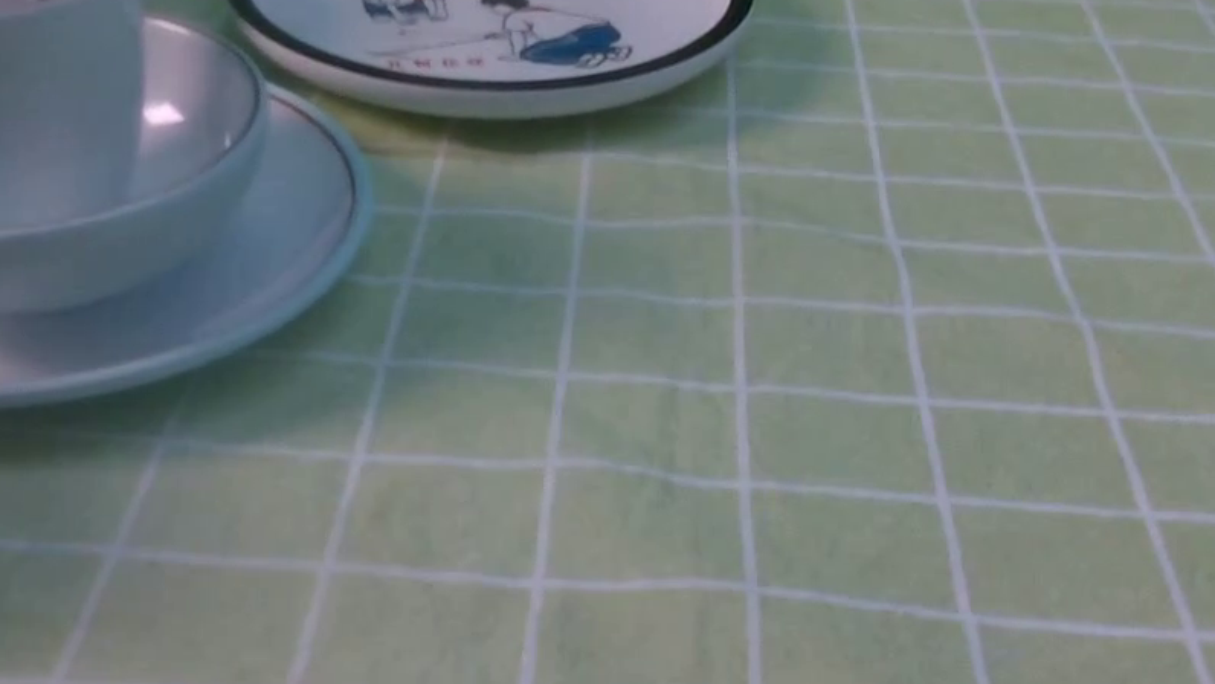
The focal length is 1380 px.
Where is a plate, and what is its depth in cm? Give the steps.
Position in the image: (449, 34)
Opposite edges: (246, 35), (738, 35)
Size in pixels = 738 − 246 = 492 px
Physical size ≈ 16.7 cm
Depth = focal length × physical size / size in pixels = 1380 × 16.7 / 492 = 46.8 cm
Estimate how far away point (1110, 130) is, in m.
0.488
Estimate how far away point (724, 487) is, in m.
0.340
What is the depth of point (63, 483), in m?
0.332
